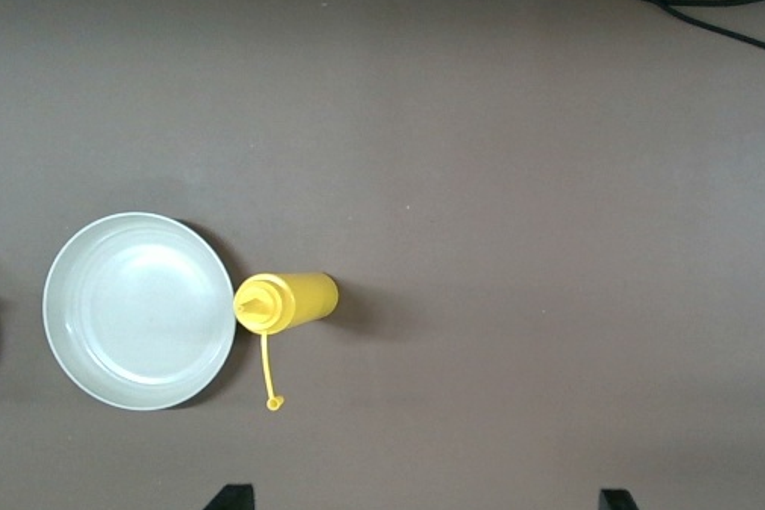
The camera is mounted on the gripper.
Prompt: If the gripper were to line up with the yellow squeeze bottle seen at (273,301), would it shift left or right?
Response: Left, judging by the image.

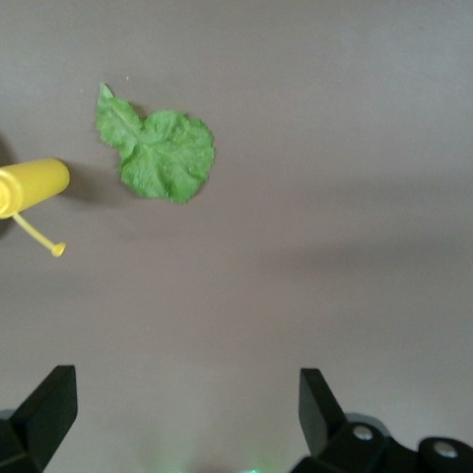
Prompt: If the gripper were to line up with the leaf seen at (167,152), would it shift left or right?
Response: Left, judging by the image.

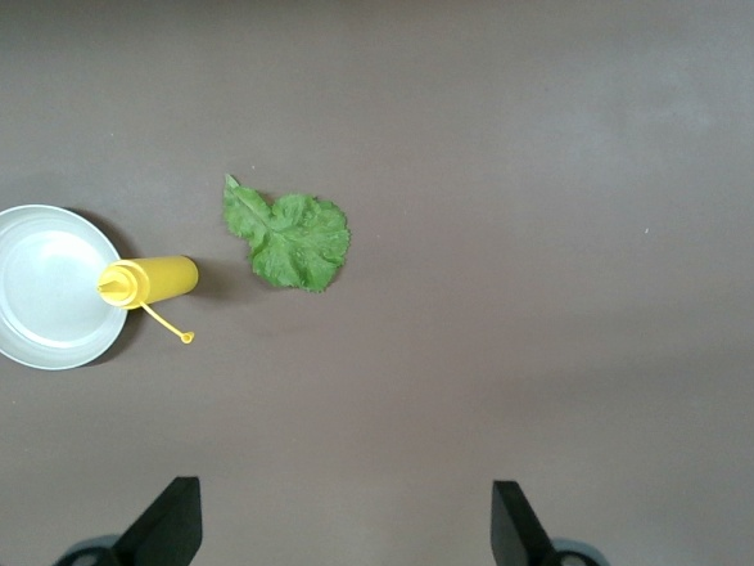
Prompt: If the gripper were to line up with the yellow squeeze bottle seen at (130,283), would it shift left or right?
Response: Left, judging by the image.

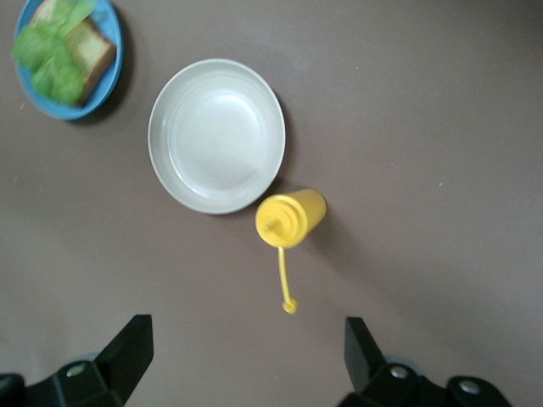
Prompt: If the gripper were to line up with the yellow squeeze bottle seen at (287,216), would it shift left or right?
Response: Right, judging by the image.

